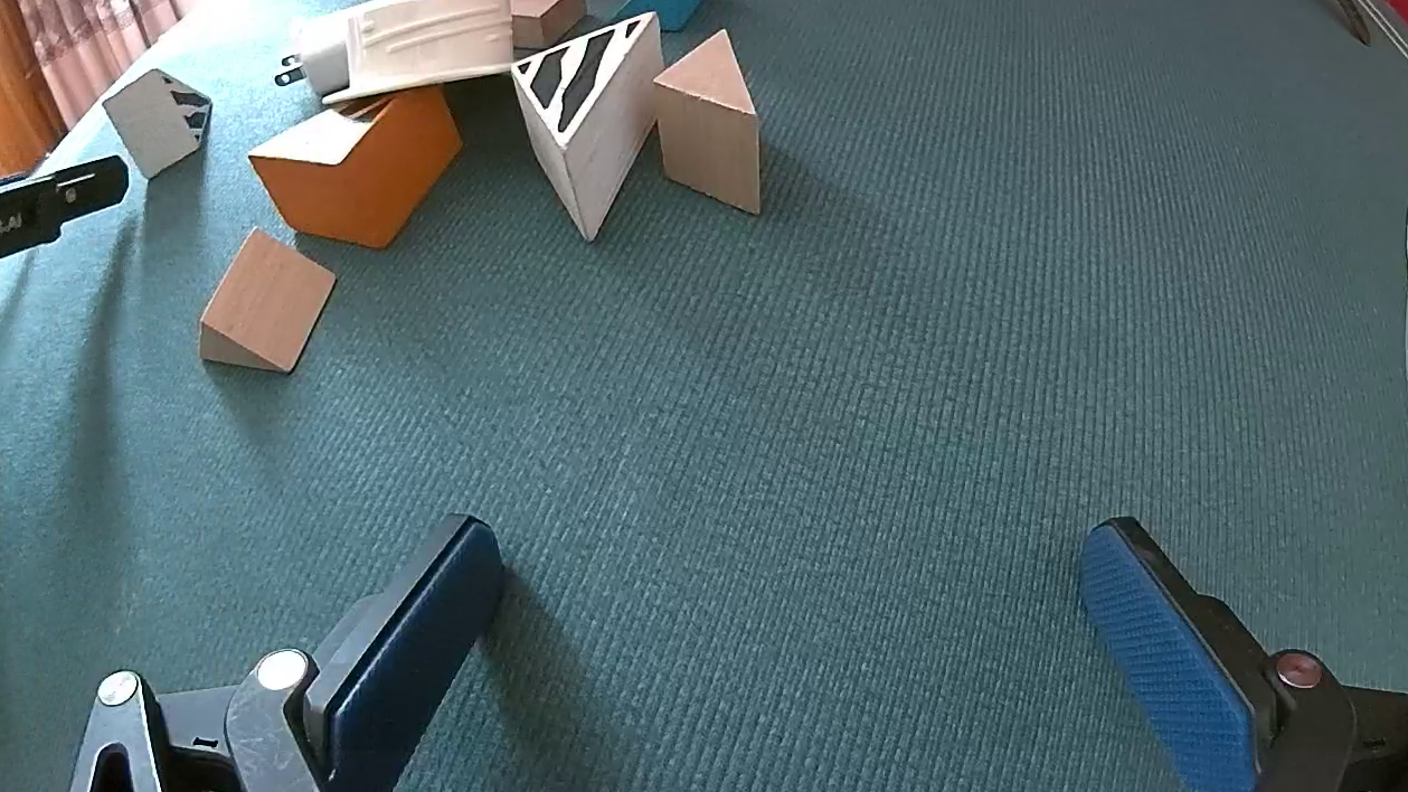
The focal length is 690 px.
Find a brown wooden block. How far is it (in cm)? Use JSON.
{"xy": [708, 123], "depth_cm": 14.6}
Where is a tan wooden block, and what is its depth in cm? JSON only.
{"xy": [261, 314], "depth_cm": 12.9}
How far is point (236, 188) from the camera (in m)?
0.173
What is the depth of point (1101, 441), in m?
0.124
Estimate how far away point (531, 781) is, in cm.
8.6
